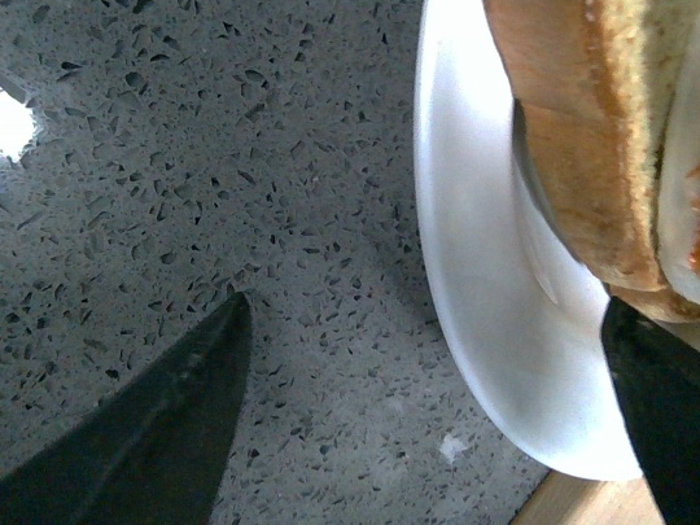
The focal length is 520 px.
Query: What is the lateral distance, with direction, from the gripper tips to the plate at pixel (520, 307) in millimeters? Digits only. Count right as positive.
Result: 20
